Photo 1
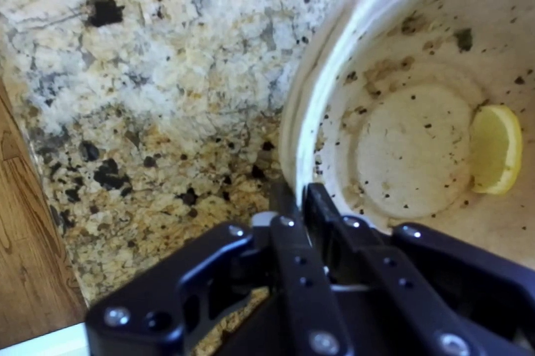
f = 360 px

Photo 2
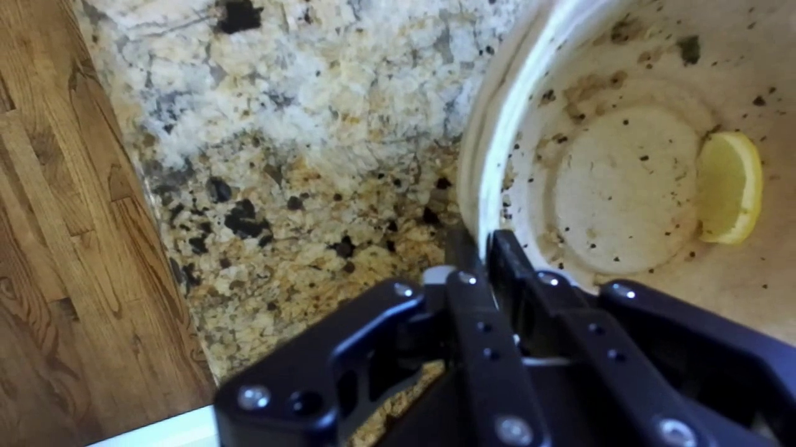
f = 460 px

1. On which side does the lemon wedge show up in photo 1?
Right.
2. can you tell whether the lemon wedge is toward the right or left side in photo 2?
Right.
